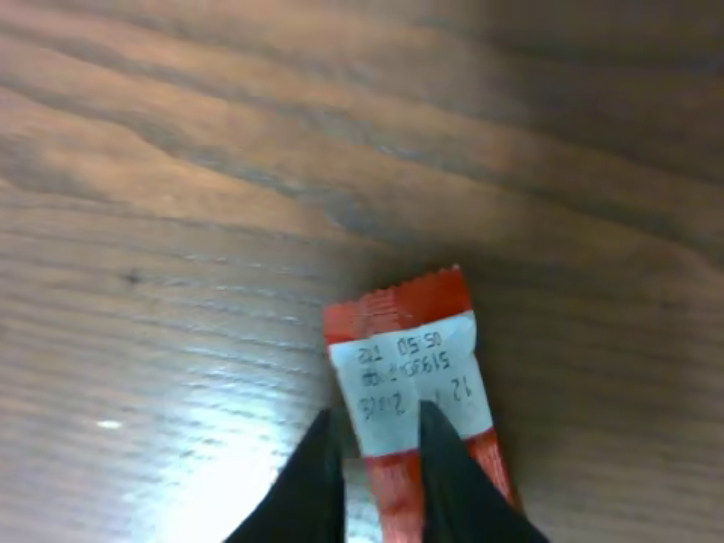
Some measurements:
Report the depth value at the spot at (x=604, y=362).
10.9cm
Depth to the spot at (x=668, y=58), please.
11.1cm
Depth to the spot at (x=503, y=136), please.
11.3cm
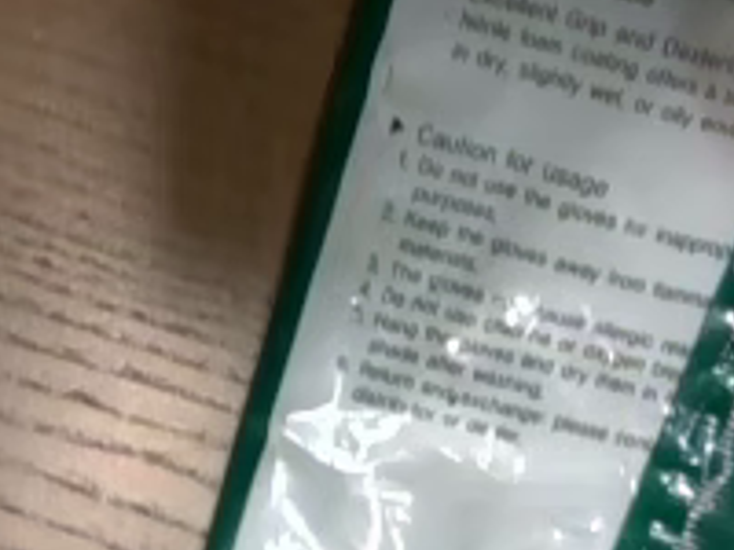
Report the depth value at the spot at (x=640, y=335).
15.5cm
Depth to the spot at (x=596, y=89), please.
14.8cm
Depth to the spot at (x=644, y=49), please.
14.6cm
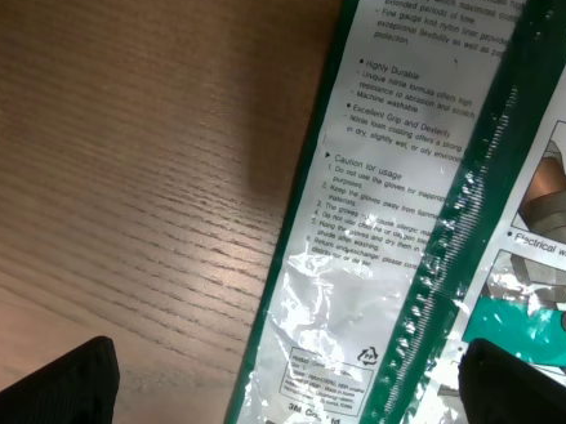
Report the depth value at the spot at (x=413, y=45).
13.7cm
Depth to the spot at (x=96, y=360), please.
9.1cm
Depth to the spot at (x=270, y=75), please.
15.6cm
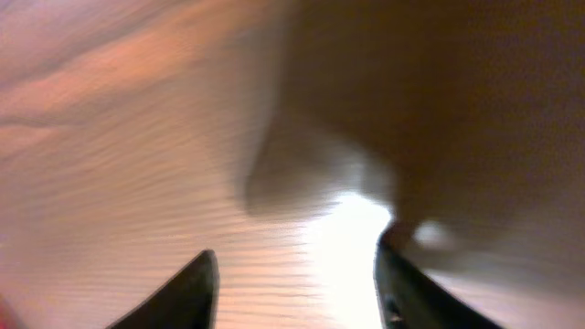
Report the depth value at the spot at (x=375, y=85).
7.4cm
Depth to the spot at (x=97, y=157), please.
12.6cm
Depth to the spot at (x=236, y=261), please.
12.0cm
